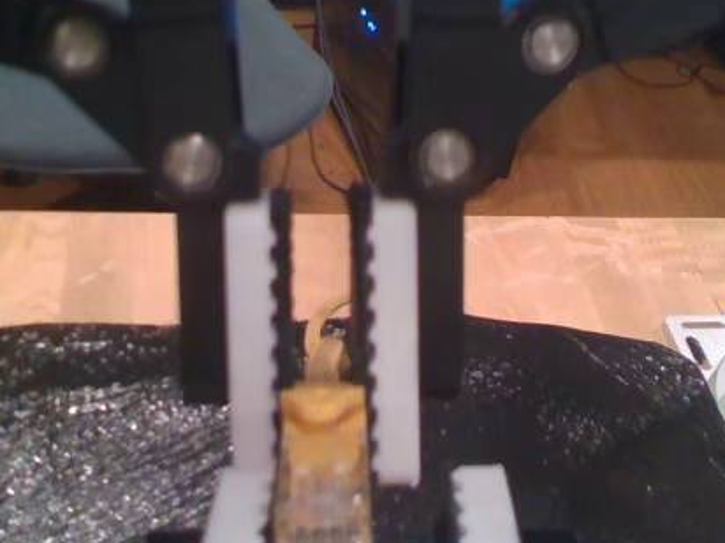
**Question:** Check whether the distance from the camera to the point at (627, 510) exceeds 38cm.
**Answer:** yes

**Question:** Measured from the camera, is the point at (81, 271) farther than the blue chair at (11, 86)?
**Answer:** no

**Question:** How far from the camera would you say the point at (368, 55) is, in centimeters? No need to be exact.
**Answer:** Somewhere near 210cm.

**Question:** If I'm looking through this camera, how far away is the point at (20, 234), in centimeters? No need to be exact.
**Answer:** 69cm from the camera.

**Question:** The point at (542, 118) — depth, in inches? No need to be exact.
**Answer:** The depth is 93in.

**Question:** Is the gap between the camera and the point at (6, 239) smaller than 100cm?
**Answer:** yes

